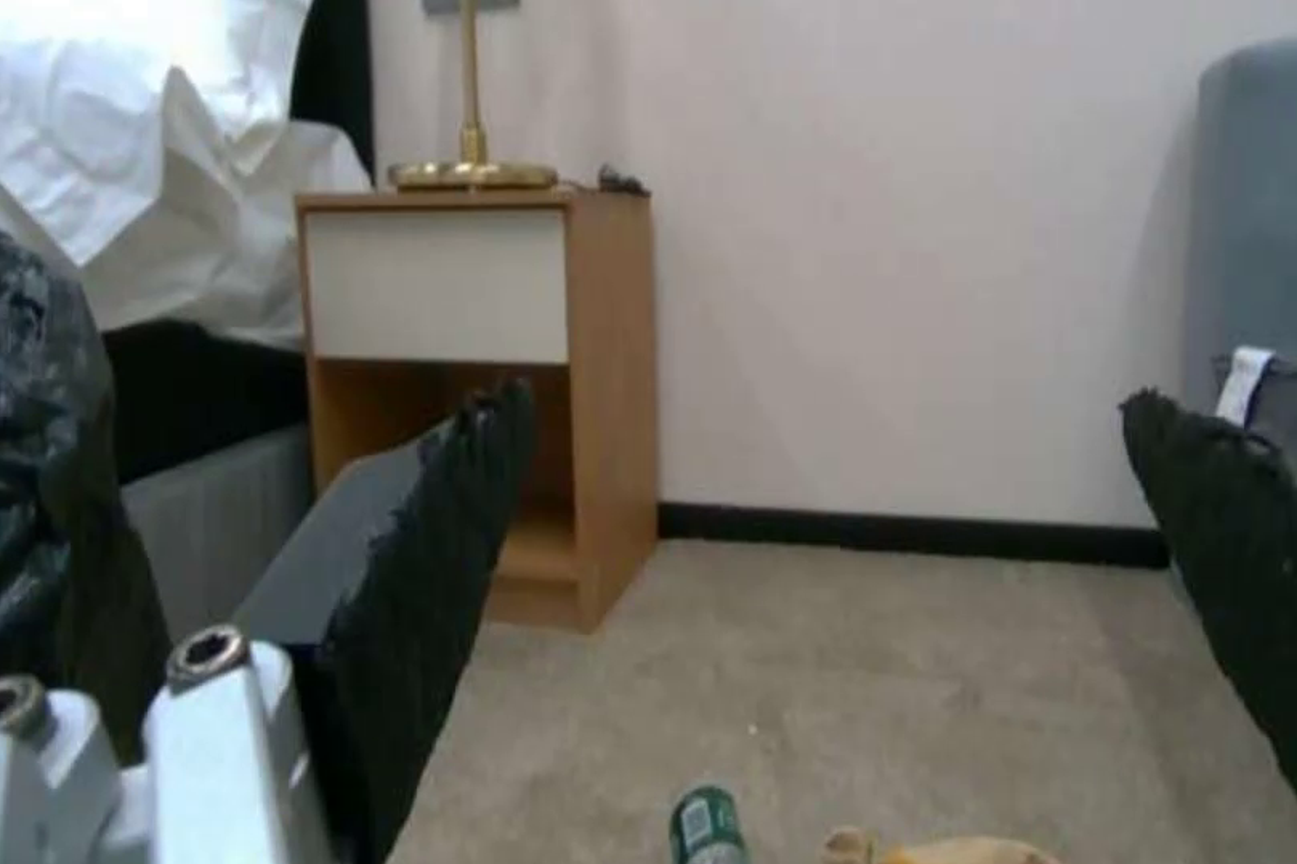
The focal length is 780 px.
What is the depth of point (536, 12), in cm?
129.5
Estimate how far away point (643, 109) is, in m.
1.28
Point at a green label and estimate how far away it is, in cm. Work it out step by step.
Location: (701, 823)
Opposite edges: (669, 833), (739, 819)
Size in pixels = √((739 - 669)² + (833 - 819)²) = 71 px
Physical size ≈ 5.7 cm
Depth = focal length · physical size / size in pixels = 780 · 5.7 / 71 = 62.6 cm
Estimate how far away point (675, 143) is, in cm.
128.2
